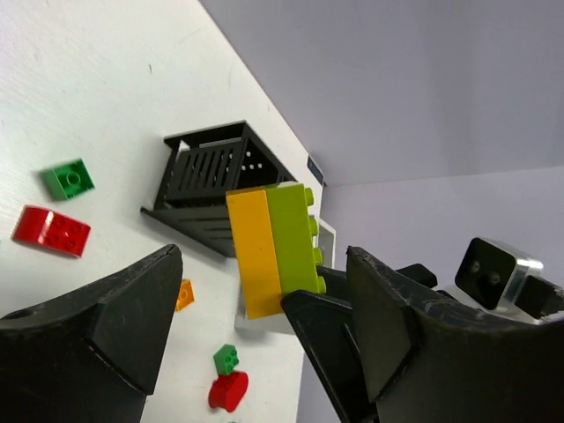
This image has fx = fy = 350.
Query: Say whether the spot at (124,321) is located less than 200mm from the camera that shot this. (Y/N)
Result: Y.
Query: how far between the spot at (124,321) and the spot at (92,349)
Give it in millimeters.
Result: 16mm.
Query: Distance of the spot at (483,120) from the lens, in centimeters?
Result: 67.5cm.
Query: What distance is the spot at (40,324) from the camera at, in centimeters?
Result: 6.6cm.
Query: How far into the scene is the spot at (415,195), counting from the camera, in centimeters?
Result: 89.2cm.
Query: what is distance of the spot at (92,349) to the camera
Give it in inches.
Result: 3.1in.
